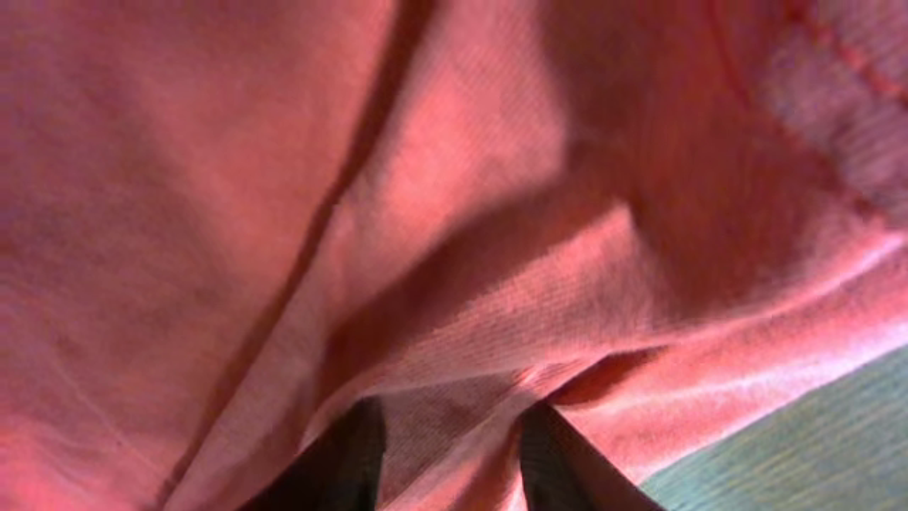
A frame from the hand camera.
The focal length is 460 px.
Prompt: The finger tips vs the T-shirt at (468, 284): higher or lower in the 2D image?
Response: lower

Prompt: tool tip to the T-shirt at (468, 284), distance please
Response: 0.035 m

